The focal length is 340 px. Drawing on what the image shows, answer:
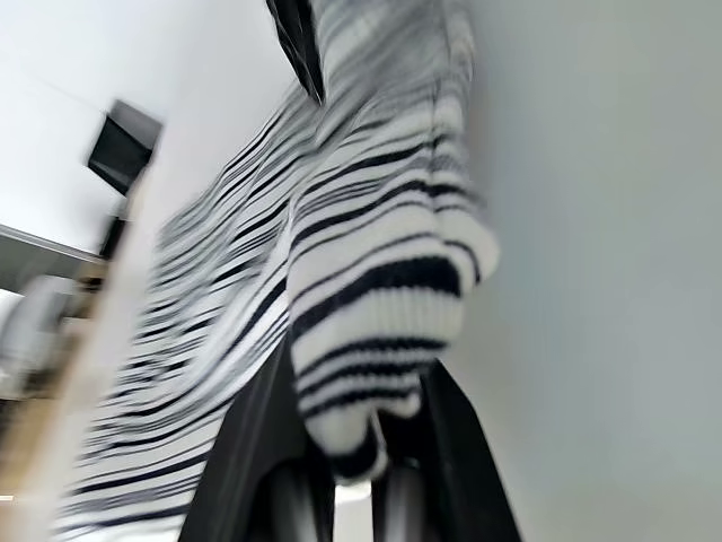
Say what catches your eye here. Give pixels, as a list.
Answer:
- striped hem [372, 281]

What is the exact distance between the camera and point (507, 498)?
0.06m

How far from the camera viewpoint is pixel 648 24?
9.2 cm

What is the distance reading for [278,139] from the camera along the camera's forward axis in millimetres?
199

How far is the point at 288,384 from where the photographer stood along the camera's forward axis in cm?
6.4
